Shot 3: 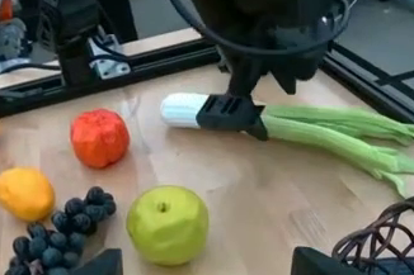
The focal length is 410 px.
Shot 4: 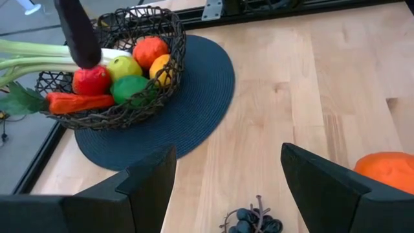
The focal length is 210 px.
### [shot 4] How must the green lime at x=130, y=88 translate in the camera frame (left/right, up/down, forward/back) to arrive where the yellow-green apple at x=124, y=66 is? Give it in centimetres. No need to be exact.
3 centimetres left; 5 centimetres up; 4 centimetres forward

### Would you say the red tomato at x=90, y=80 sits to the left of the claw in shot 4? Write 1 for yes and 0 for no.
1

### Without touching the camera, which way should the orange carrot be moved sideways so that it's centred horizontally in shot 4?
Right

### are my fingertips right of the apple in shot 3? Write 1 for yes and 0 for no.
1

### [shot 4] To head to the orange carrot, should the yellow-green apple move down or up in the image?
Down

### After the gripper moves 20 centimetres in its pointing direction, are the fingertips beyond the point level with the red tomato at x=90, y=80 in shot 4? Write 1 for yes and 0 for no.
0

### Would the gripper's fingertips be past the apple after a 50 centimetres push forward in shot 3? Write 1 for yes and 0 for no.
1

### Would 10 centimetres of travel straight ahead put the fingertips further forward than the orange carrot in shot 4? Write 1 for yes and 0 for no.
0

